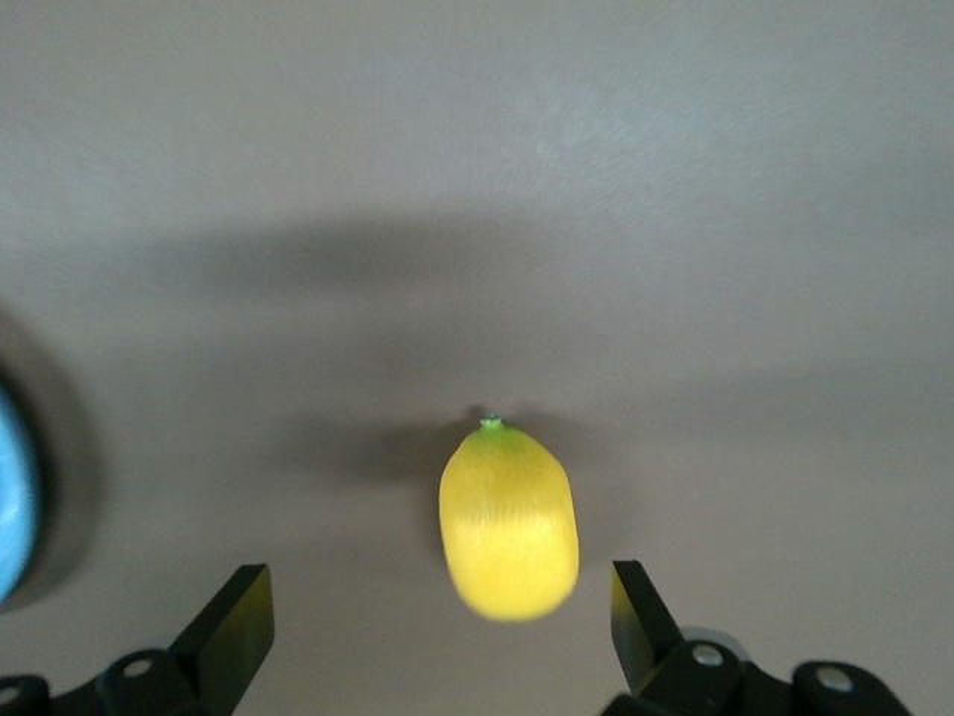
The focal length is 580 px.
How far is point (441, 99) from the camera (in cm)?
24.3
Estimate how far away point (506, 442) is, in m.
0.252
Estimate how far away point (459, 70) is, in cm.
24.0
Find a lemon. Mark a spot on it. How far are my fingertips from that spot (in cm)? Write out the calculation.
Where the fingertips would meet: pixel (442, 570), depth ≈ 16.4 cm
Lemon: pixel (507, 519), depth ≈ 23.0 cm
Forward = object depth - fingertip depth = 23.0 - 16.4 = 6.6 cm
Right of the fingertips ≈ 2.1 cm
Down from the fingertips ≈ 0.4 cm
Straight-line distance = √(forward² + right² + down²) = √(6.6² + 2.1² + 0.4²) = 6.9 cm
